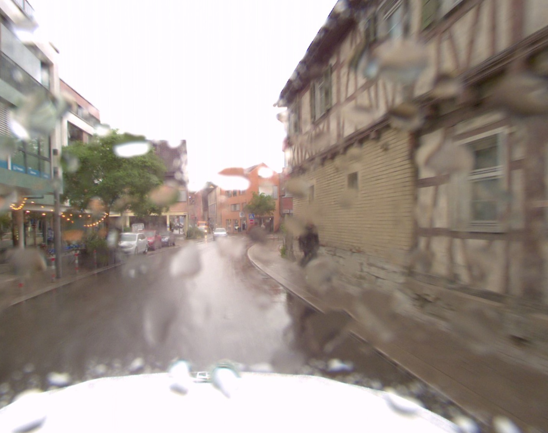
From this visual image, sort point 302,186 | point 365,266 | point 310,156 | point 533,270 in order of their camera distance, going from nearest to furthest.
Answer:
point 533,270 → point 365,266 → point 310,156 → point 302,186

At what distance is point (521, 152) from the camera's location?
520 centimetres

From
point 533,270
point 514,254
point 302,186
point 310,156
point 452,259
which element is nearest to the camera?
point 533,270

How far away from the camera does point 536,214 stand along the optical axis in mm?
4970

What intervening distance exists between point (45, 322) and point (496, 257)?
13.4 m

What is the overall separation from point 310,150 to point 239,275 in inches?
186

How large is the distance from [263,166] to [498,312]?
207ft

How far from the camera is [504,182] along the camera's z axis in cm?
548

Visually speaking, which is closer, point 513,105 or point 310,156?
point 513,105

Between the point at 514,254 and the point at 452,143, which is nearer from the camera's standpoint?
the point at 514,254

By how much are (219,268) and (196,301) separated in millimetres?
6736

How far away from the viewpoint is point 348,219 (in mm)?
10216

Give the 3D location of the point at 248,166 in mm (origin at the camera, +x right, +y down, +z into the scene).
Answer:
(-5392, -9277, 72868)

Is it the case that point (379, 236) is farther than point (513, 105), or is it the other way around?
point (379, 236)

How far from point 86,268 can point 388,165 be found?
11.2m

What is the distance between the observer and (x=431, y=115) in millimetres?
6787

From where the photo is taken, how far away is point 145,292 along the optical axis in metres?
8.96

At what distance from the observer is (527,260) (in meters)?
5.05

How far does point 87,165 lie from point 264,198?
1403 inches

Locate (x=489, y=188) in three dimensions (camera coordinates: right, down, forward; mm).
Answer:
(2910, -374, 5993)

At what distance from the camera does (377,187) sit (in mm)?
8621

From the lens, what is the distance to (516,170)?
5.31 m

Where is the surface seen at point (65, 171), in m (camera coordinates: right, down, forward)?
(-9.94, -2.13, 16.41)
